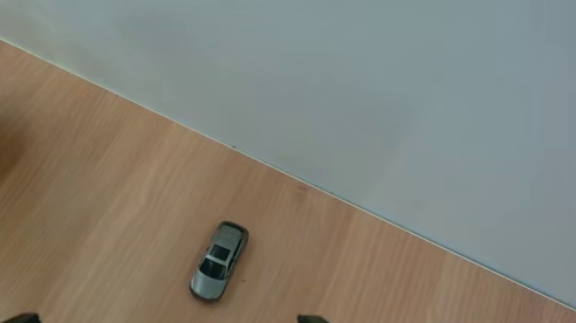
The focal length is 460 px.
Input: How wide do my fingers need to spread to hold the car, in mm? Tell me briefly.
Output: Probably around 25 mm.
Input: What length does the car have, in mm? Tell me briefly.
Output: 64 mm.
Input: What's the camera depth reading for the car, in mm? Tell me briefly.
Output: About 344 mm from the camera.
